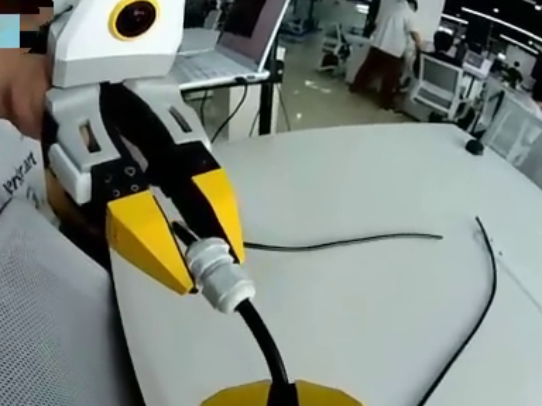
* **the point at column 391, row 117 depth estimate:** 308.0 centimetres
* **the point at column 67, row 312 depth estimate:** 24.4 centimetres
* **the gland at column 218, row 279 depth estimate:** 11.4 centimetres
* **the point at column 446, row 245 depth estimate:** 44.1 centimetres
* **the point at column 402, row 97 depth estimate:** 316.9 centimetres
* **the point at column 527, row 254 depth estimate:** 44.8 centimetres
